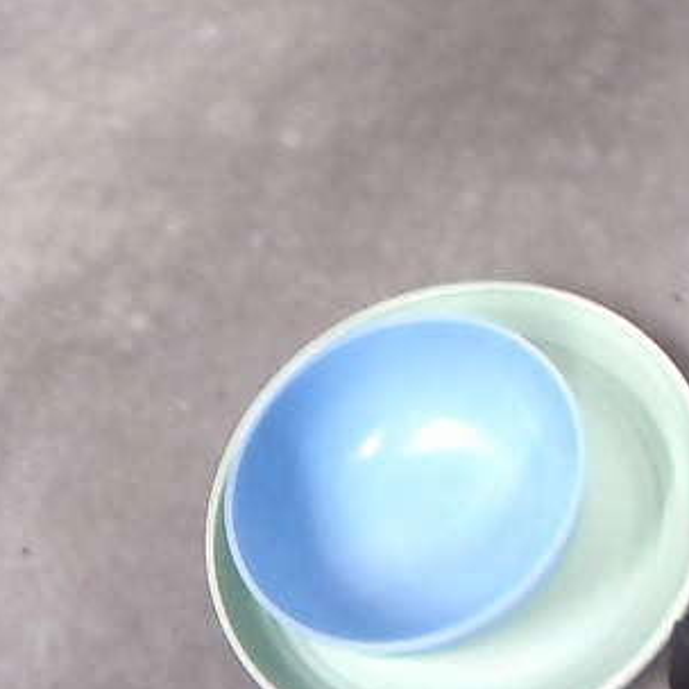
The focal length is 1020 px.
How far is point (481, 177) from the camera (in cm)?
49.9
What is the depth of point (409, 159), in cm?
52.5
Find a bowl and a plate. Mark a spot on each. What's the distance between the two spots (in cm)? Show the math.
Bowl: at (409, 479), depth ~ 43.2 cm
Plate: at (640, 524), depth ~ 38.1 cm
Offset across the image ~ 8.1 cm
Depth offset = 43.2 - 38.1 = 5.1 cm
Total distance = sqrt(offset across the image**2 + depth offset**2) = sqrt(8.1**2 + 5.1**2) = 9.6 cm
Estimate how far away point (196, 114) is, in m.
0.616
